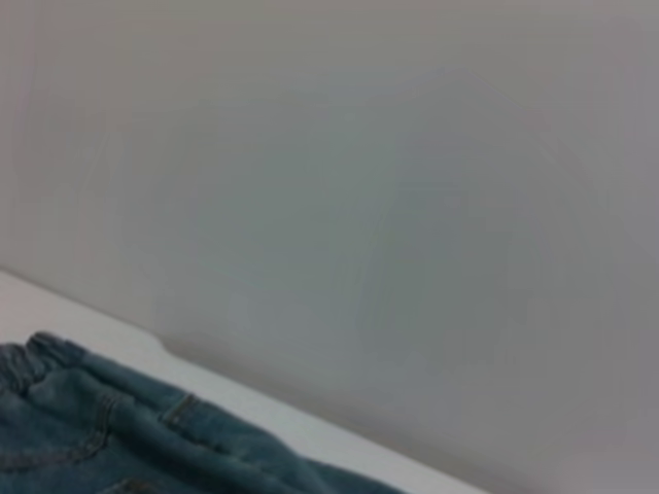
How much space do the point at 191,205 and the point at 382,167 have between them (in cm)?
18.4

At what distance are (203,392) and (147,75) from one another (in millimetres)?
279

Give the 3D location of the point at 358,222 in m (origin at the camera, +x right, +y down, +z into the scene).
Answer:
(0.017, -0.020, 0.475)

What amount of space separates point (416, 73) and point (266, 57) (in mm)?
127

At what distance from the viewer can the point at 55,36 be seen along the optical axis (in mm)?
598

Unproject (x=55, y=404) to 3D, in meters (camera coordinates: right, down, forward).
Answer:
(-0.174, 0.097, 0.389)

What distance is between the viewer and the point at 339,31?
0.464 meters

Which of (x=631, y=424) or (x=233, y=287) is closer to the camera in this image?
(x=631, y=424)

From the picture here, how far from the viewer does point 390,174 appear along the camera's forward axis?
458mm

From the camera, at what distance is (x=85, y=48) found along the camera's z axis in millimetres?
581

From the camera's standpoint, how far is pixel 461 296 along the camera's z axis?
1.461 ft

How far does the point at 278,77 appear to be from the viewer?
1.610 feet

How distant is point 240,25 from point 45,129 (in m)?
0.249

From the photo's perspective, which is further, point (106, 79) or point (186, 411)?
point (106, 79)

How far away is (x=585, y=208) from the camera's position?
0.402 meters

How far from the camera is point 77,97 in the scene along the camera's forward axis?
23.35 inches

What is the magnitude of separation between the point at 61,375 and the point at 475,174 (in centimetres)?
30.7

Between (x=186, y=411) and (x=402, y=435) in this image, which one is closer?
(x=186, y=411)

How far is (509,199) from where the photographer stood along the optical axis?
16.64 inches

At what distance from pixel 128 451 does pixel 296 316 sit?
0.607 feet

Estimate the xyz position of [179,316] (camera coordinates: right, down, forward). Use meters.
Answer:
(-0.142, 0.062, 0.566)
